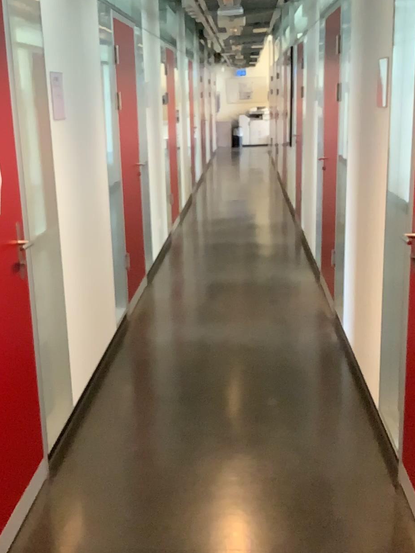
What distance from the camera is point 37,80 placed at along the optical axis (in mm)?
3224

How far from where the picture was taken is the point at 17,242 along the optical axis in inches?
115

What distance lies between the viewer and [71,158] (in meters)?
3.78

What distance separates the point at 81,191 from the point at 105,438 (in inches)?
53.9

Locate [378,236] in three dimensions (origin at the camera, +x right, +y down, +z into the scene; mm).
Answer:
(820, -196, 3502)

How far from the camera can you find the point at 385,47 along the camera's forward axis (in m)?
3.33

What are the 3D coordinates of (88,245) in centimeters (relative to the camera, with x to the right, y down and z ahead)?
(-68, -18, 411)

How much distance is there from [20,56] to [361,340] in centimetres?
230

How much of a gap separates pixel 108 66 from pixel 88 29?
62cm

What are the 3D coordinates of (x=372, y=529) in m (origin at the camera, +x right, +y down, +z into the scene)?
(0.60, 0.93, 2.68)

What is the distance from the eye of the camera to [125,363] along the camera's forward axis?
14.4 ft

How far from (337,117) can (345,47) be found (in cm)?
47

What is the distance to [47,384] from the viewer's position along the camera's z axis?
3.13m

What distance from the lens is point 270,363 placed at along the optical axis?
432 centimetres

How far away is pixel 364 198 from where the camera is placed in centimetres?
390

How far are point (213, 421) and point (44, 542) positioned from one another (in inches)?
47.4

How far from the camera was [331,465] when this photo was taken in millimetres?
3137
